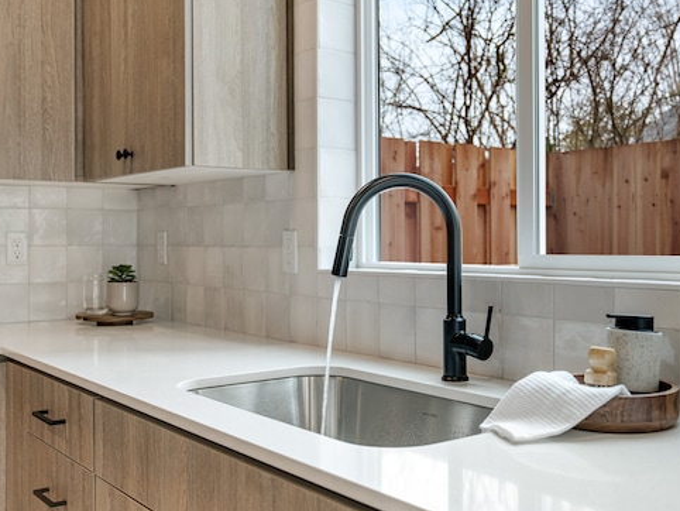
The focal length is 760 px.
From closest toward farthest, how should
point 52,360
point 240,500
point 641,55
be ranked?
1. point 240,500
2. point 641,55
3. point 52,360

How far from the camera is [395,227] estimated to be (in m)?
2.13

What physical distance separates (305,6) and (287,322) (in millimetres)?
912

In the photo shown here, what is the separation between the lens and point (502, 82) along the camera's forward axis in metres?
1.81

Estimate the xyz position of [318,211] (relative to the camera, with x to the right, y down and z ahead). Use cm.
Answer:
(-6, -12, 212)

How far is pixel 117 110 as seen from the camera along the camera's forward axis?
2.40m

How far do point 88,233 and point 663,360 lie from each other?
2.26 metres

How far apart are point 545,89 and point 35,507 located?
1635 mm

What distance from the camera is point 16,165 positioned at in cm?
249

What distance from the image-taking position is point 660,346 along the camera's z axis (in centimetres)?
122

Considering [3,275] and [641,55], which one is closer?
[641,55]

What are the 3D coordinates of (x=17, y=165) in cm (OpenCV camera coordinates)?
(-104, -29, 249)

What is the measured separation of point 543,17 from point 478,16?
23 centimetres

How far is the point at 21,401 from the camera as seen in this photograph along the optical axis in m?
2.05

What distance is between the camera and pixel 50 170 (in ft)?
8.39

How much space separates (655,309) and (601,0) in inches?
26.6

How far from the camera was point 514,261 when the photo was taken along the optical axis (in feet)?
5.86

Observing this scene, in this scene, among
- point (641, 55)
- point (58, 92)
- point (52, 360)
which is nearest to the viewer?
point (641, 55)

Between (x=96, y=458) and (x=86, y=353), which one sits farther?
(x=86, y=353)

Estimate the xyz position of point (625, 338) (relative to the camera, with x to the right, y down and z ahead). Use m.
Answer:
(0.46, 0.13, 1.21)

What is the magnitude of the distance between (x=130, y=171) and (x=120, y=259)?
2.52 ft

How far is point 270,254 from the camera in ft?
7.60

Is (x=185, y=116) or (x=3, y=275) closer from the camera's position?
(x=185, y=116)
